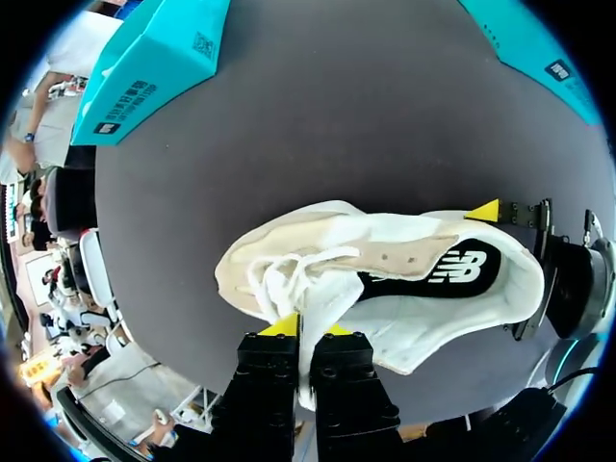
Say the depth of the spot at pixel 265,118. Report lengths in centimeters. The camera sees the spot at pixel 265,118 at a depth of 19.9 centimeters.
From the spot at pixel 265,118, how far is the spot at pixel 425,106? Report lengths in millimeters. Measured point to point, the spot at pixel 265,118 and the spot at pixel 425,106 are 176 millimeters apart.
